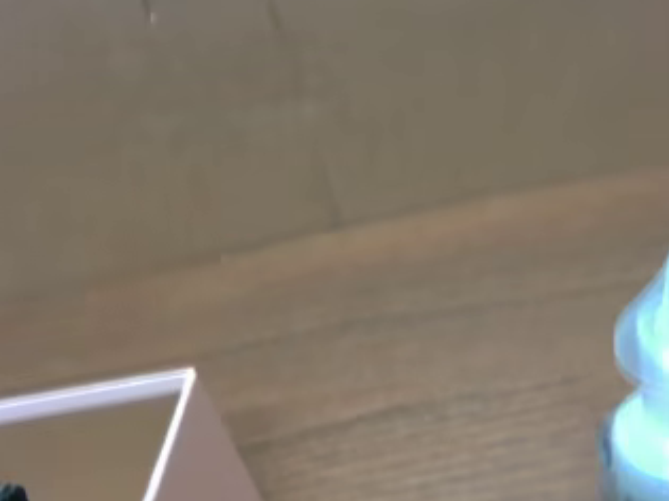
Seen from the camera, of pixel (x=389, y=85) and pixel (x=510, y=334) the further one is pixel (x=389, y=85).
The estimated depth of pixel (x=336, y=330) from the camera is 523 mm.
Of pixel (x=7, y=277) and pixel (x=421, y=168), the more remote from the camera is pixel (x=7, y=277).
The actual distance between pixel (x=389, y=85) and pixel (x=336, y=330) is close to 216 mm.
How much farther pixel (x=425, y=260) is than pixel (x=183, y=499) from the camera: 269 mm.
